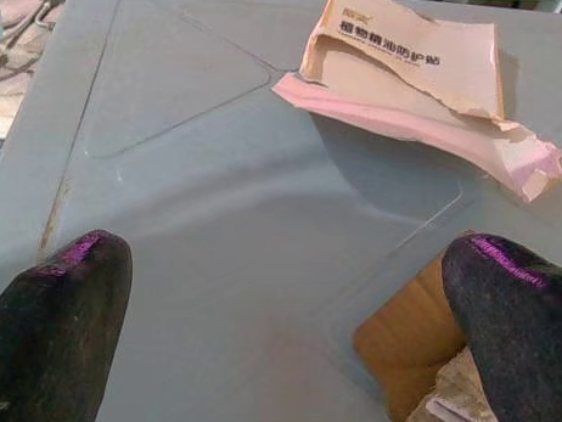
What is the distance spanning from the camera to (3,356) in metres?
0.059

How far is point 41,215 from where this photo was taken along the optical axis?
0.204 meters

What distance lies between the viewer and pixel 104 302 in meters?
0.084

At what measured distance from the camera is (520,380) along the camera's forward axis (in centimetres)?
7.8

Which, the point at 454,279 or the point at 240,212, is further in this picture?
the point at 240,212

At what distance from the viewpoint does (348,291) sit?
19.0cm

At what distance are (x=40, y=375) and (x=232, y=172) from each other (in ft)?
0.576

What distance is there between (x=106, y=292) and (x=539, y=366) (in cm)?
7.0

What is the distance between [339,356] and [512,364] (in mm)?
95

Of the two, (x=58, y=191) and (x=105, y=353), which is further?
(x=58, y=191)

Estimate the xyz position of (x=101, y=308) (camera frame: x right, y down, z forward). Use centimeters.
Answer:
(-3.1, 1.7, 8.3)

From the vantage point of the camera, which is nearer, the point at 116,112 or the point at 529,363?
the point at 529,363

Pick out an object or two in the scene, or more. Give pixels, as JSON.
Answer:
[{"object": "pink-and-tan wrapper", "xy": [420, 95]}, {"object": "cardboard scrap", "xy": [406, 343]}]

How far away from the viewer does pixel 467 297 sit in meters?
0.097

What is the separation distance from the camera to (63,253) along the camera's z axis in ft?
0.265

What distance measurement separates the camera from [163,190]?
0.218 meters

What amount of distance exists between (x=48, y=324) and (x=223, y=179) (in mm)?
165

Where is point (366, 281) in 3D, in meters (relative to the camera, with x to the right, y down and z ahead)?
(0.033, 0.028, 0.195)
